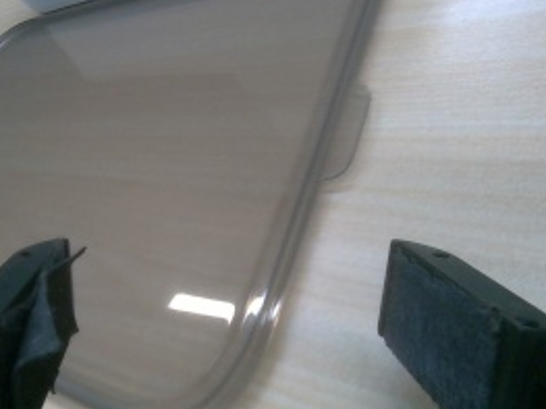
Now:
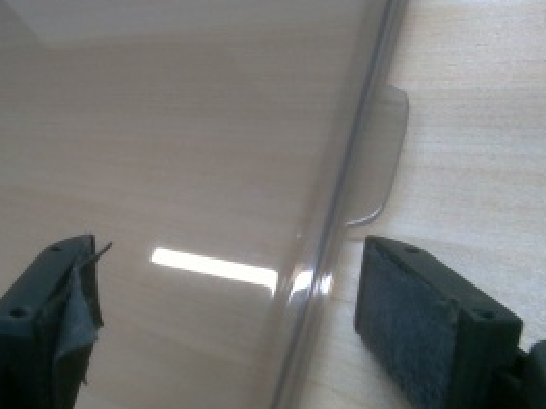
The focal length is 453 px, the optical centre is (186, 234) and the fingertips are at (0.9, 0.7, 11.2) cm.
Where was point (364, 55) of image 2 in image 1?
[339, 63]
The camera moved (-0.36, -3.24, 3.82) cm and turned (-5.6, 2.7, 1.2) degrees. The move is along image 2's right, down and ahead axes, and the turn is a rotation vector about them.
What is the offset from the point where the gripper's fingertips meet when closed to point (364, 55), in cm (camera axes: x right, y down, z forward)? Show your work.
In image 1: (339, 63)
Lens distortion: small
Without the rotation = (339, 63) rotated by (5.6, -2.7, -1.2) degrees = (317, 10)
Parallax in x = 317 - 364 = -47 px
Pixels from centre = 317 - 186 = 131 px
Depth = (focal length * move right - pixels from centre * move ahead) / parallax = (453 * (-0.36) - 131 * 3.82) / (-47) = (-163.08 - 500.42) / (-47) = -663.5 / (-47) = 14.1 cm
Right of the camera = (x - centre x) * depth / focal length = (364 - 186) * 14.1 / 453 = 5.5 cm
Down from the camera = (y - centre y) * depth / focal length = (55 - 234) * 14.1 / 453 = -5.6 cm
Offset = (right, down, depth) - fingertips = (5.5, -5.6, 14.1) - (0.9, 0.7, 11.2) = (4.6, -6.3, 2.9) cm
Between the fingers? no
